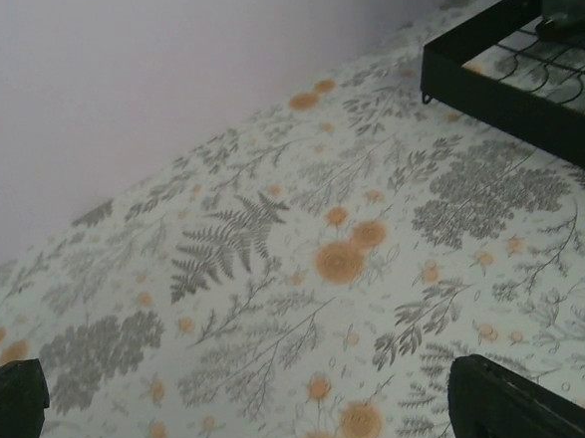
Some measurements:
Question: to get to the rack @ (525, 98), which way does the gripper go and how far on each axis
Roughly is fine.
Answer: 25 centimeters to the right, 2 centimeters up, 32 centimeters forward.

